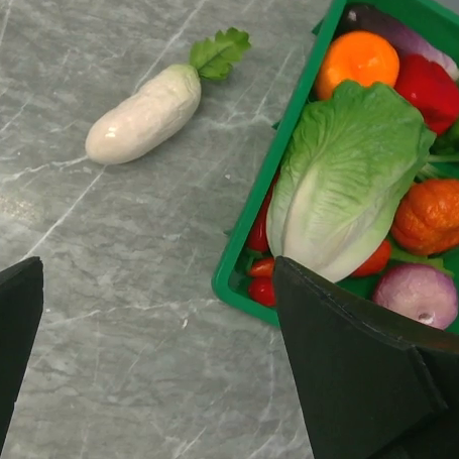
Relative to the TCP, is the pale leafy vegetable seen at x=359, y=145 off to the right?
Yes.
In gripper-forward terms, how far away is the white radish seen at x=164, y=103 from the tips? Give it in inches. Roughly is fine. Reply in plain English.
The axial distance from the jaws to the white radish seen at x=164, y=103 is 9 in.
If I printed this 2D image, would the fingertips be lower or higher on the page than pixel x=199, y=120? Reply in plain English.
The fingertips are lower in the 2D image.
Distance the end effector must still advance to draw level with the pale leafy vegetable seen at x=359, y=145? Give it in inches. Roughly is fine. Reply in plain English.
Along the tool axis, the pale leafy vegetable seen at x=359, y=145 sits beyond the tool tip by 7 in.
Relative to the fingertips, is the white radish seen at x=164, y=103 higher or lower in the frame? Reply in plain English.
The white radish seen at x=164, y=103 is higher in the frame.
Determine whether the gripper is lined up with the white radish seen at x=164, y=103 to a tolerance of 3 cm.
No.
